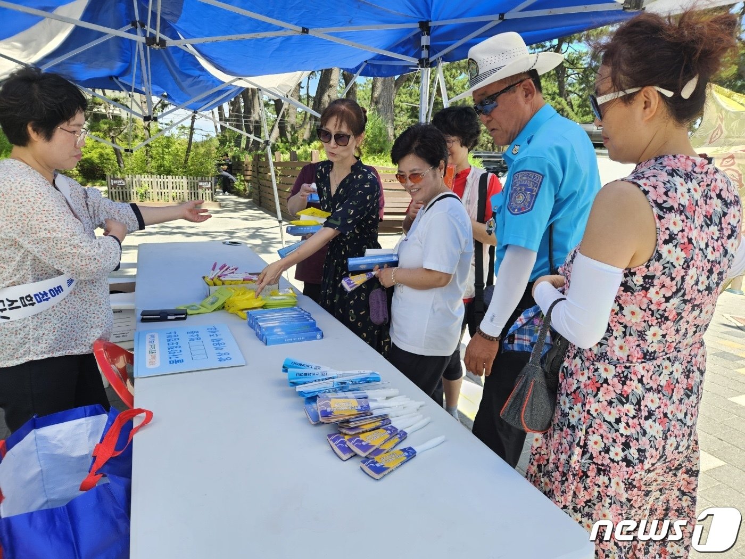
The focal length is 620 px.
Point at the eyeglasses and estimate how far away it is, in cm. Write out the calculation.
Location: (615, 96)
Edges: (590, 105), (669, 89)
Apparent size = √((669 - 590)² + (105 - 89)²) = 81 px
Actual size ≈ 17.9 cm
Depth = focal length · actual size / apparent size = 620 · 17.9 / 81 = 137.0 cm
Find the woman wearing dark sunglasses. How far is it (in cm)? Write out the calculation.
Location: (427, 263)
Edges: (427, 393), (429, 124)
Apparent size = √((429 - 427)² + (393 - 124)²) = 269 px
Actual size ≈ 89.6 cm
Depth = focal length · actual size / apparent size = 620 · 89.6 / 269 = 206.5 cm
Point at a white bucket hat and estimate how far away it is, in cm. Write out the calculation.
Location: (504, 61)
Edges: (468, 68), (563, 55)
Apparent size = √((563 - 468)² + (68 - 55)²) = 96 px
Actual size ≈ 28.4 cm
Depth = focal length · actual size / apparent size = 620 · 28.4 / 96 = 183.4 cm
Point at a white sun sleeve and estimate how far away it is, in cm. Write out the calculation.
Location: (582, 301)
Edges: (564, 336), (603, 262)
Apparent size = √((603 - 564)² + (336 - 262)²) = 84 px
Actual size ≈ 17.4 cm
Depth = focal length · actual size / apparent size = 620 · 17.4 / 84 = 128.4 cm
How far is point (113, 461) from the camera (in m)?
1.38
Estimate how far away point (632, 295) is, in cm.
129.8
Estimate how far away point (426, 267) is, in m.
1.97
